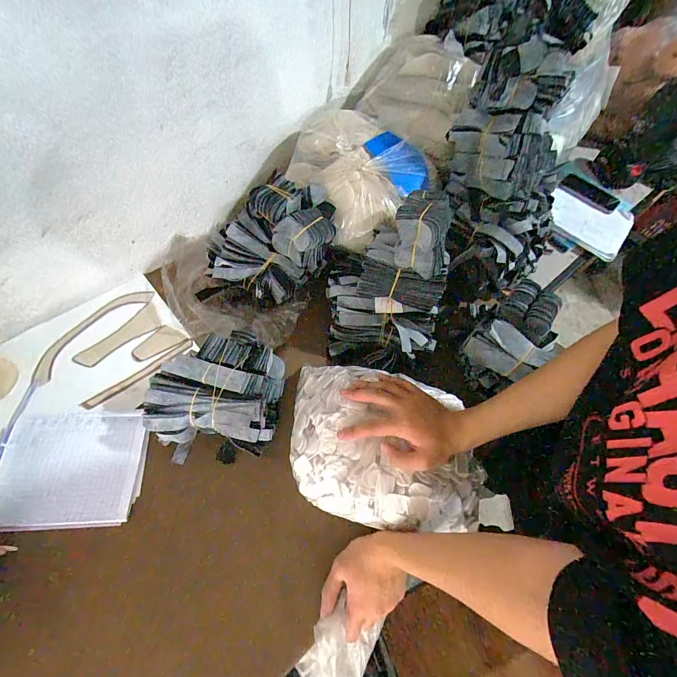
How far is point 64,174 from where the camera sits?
0.560 metres

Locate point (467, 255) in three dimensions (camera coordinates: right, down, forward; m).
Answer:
(0.250, -0.161, 0.674)

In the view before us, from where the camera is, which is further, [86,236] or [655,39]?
[655,39]

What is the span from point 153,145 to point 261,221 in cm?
23.5

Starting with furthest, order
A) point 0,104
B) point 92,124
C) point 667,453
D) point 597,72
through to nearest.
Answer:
point 597,72 > point 92,124 > point 0,104 > point 667,453

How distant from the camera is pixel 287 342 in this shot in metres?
0.681

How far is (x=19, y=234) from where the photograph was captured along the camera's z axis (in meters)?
0.564

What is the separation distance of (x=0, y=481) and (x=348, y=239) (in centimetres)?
67.9

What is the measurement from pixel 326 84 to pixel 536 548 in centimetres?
89.6

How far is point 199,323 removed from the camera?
685mm

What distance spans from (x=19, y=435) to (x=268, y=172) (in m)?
0.672

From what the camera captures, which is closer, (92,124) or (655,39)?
(92,124)

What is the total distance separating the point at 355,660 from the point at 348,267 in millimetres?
624

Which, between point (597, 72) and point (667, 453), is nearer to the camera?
point (667, 453)

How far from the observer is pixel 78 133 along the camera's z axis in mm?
541

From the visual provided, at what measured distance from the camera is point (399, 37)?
2.593 ft

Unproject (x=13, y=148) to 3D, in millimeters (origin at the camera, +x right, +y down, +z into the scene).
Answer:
(-460, -268, 491)

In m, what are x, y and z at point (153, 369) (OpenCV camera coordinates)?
(-0.338, 0.057, 0.633)

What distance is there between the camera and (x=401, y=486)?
45.4 centimetres

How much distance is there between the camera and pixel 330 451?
48.0 cm

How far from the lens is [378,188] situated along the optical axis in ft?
2.131

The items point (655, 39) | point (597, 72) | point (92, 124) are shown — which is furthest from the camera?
point (655, 39)

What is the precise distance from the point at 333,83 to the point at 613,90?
2.486 ft
